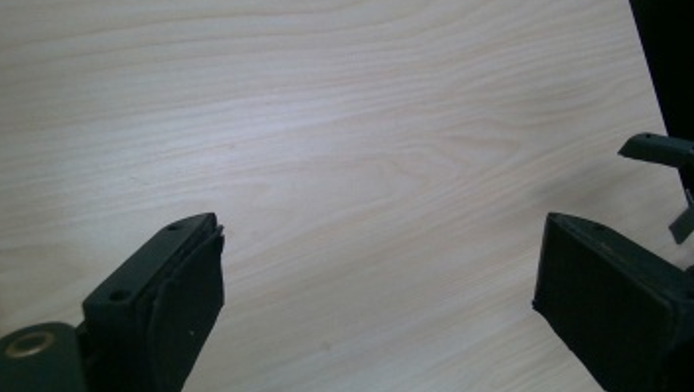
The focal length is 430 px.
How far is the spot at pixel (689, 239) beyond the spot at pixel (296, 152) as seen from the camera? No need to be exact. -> 15cm.
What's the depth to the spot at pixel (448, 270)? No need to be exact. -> 31cm.
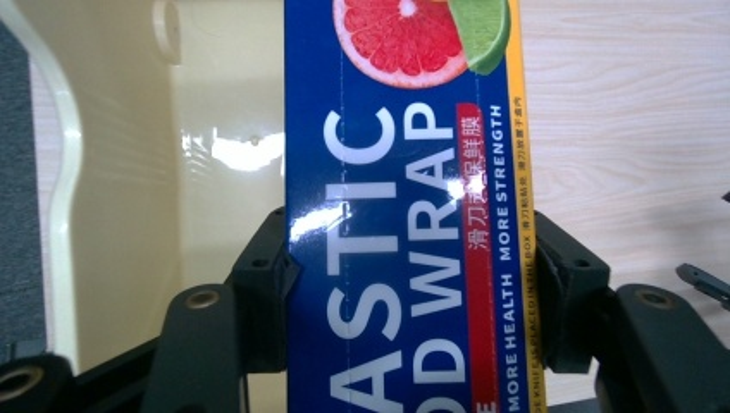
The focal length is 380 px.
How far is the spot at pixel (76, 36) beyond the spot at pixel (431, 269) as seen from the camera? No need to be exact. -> 13cm.
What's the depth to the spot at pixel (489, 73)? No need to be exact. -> 9cm.
